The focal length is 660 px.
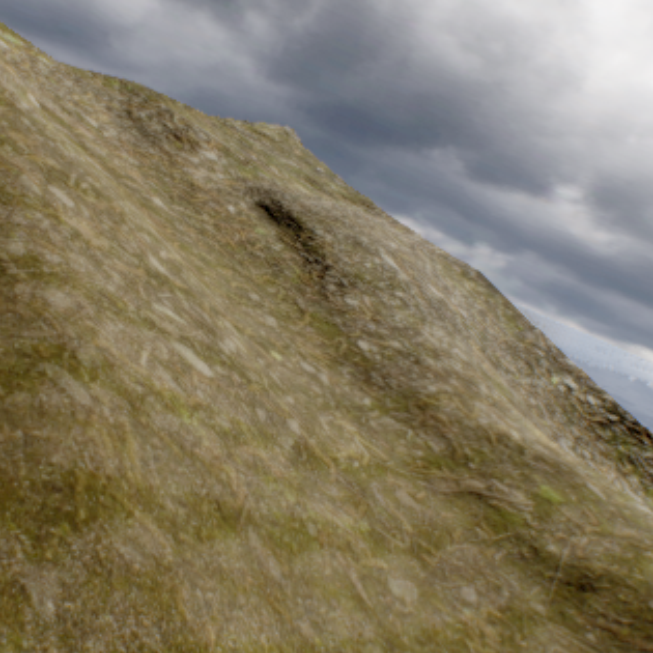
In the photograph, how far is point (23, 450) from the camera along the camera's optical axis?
11.7 meters

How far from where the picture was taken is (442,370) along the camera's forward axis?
107 ft

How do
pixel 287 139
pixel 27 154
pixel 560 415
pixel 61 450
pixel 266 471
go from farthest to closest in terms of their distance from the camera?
1. pixel 287 139
2. pixel 560 415
3. pixel 27 154
4. pixel 266 471
5. pixel 61 450

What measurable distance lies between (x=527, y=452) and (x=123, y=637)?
68.1 feet

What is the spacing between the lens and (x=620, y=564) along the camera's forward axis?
914 inches

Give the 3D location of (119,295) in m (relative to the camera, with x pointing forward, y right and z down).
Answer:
(18.03, -5.88, -0.89)

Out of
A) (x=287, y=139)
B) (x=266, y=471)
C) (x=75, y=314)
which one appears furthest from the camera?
(x=287, y=139)

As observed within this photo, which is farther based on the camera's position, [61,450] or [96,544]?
[61,450]

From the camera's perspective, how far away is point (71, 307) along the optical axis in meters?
15.4

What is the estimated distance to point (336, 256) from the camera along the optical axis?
3854 cm

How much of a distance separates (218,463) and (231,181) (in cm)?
3008

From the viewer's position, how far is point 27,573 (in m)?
10.3

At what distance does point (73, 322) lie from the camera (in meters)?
15.0

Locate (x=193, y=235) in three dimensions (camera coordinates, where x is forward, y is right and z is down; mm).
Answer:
(31503, -6548, -4495)

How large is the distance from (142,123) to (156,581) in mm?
36721

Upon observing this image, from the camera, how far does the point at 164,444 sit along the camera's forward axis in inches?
579

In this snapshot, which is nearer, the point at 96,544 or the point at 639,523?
the point at 96,544

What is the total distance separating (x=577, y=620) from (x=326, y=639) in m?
9.37

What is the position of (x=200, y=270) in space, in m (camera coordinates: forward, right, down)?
(27.89, -5.51, -2.45)

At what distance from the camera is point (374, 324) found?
33.2 m

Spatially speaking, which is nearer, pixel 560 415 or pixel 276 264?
pixel 276 264

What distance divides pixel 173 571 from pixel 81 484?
7.62 feet

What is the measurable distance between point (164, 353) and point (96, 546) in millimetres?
7226
